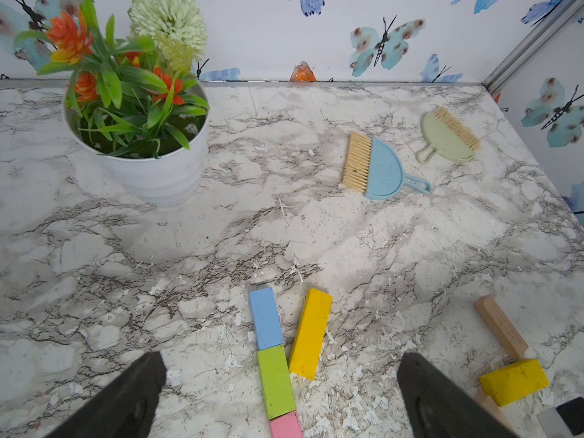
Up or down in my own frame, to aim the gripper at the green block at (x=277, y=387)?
In the gripper's frame, the vertical direction toward the green block at (x=277, y=387) is down.

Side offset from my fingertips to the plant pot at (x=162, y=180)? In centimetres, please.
About 11.7 centimetres left.

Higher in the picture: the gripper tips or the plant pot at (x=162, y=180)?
In the picture, the plant pot at (x=162, y=180) appears higher than the gripper tips.

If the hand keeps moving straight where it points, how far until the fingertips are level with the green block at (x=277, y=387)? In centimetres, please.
Still 9.4 centimetres.

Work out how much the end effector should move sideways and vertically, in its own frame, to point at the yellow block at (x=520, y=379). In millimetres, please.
Move the gripper 309 millimetres right and 220 millimetres down.

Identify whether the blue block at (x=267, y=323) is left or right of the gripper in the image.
The blue block at (x=267, y=323)? left.

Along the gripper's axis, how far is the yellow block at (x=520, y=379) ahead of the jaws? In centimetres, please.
Still 13.3 centimetres.

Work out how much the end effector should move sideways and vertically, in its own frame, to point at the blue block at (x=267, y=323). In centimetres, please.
The alignment correction needed for the blue block at (x=267, y=323) in the end effector's frame is 1.3 centimetres left and 13.2 centimetres down.

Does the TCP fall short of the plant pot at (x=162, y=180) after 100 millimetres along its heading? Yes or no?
yes

